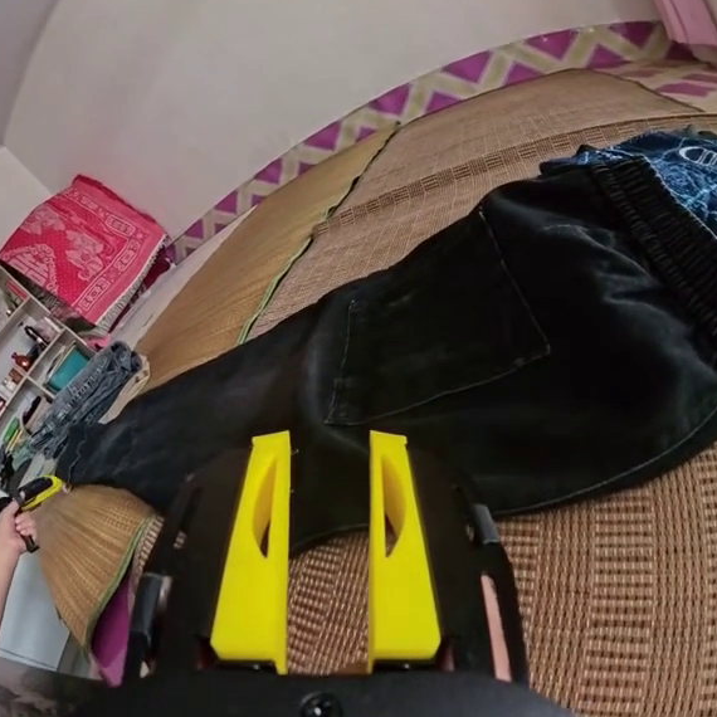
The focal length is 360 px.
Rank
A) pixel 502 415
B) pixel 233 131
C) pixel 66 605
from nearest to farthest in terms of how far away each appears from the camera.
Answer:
1. pixel 502 415
2. pixel 66 605
3. pixel 233 131

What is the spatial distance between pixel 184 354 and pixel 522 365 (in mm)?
943

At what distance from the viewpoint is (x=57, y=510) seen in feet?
2.654

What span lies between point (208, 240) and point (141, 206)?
87.8 cm

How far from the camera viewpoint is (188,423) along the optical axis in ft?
2.105

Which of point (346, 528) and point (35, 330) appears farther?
point (35, 330)

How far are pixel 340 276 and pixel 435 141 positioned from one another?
955 mm

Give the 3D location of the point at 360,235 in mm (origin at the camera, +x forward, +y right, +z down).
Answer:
(849, 7, -292)

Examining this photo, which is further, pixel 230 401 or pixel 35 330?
pixel 35 330

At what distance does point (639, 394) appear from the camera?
0.233 m

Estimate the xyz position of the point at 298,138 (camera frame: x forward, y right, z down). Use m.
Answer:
(2.414, -0.394, -1.619)

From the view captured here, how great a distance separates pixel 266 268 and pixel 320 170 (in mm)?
1362

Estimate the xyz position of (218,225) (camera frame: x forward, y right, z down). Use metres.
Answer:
(3.064, -1.225, -1.246)

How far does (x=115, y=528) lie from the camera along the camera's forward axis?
1.735ft

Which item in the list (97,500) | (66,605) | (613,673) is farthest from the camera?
(97,500)

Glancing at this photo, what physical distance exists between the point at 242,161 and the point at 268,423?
2.820m

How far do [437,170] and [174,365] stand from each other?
3.103 ft

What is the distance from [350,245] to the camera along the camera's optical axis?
835mm

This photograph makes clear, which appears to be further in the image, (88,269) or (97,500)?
(88,269)

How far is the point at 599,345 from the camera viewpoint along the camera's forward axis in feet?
0.864

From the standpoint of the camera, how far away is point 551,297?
1.022ft

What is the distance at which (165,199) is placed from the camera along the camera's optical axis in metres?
2.986

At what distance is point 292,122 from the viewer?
233.4 cm
